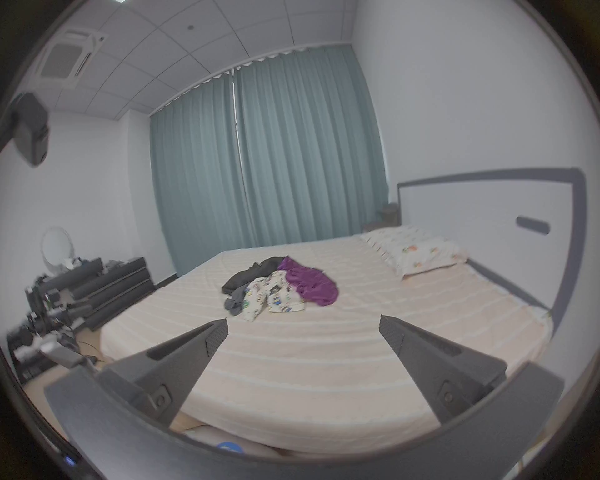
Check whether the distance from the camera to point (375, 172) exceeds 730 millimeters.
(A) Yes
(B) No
(A) Yes
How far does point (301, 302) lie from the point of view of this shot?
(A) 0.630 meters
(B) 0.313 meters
(A) 0.630 meters
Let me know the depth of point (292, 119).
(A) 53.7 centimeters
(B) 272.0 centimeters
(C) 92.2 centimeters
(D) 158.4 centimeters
(D) 158.4 centimeters
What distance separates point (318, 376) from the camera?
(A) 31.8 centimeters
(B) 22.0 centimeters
(A) 31.8 centimeters
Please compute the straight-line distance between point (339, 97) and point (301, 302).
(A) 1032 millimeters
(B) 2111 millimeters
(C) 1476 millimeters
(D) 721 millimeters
(B) 2111 millimeters
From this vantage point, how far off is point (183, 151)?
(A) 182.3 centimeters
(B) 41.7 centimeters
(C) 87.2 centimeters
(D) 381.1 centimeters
(A) 182.3 centimeters
